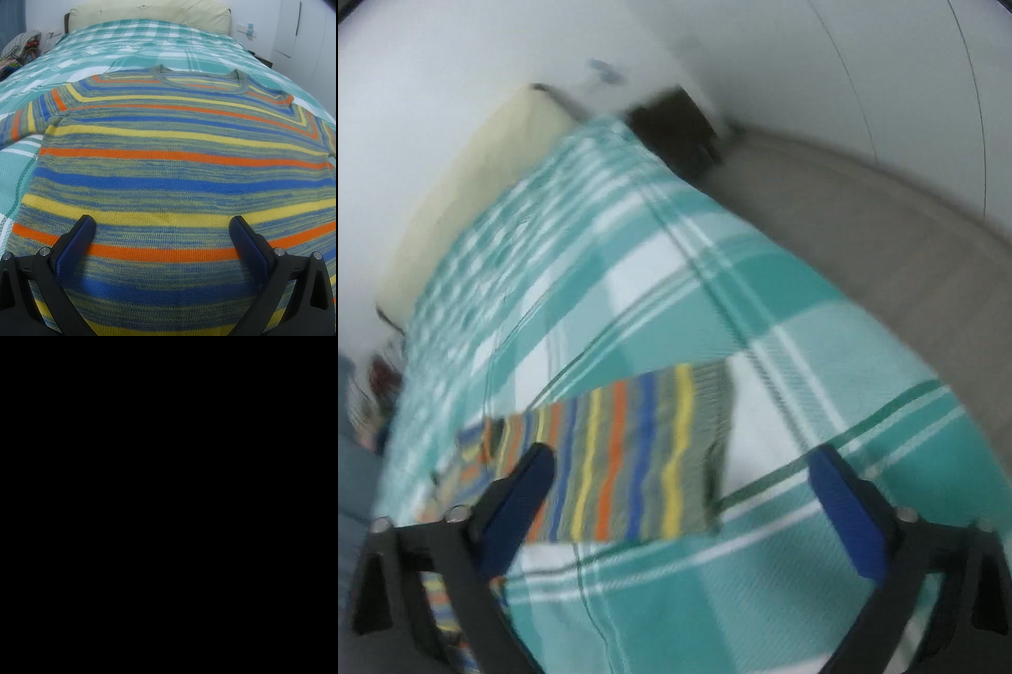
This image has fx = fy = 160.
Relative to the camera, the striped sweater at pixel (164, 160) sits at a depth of 12.2 centimetres.
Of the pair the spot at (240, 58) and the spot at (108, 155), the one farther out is the spot at (240, 58).
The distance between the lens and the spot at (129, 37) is 84.8 centimetres.
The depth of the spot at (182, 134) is 14.4 centimetres.
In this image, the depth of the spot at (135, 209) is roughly 9.6 centimetres.
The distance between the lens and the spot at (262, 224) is 9.3 centimetres.
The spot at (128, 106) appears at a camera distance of 17.0 centimetres.
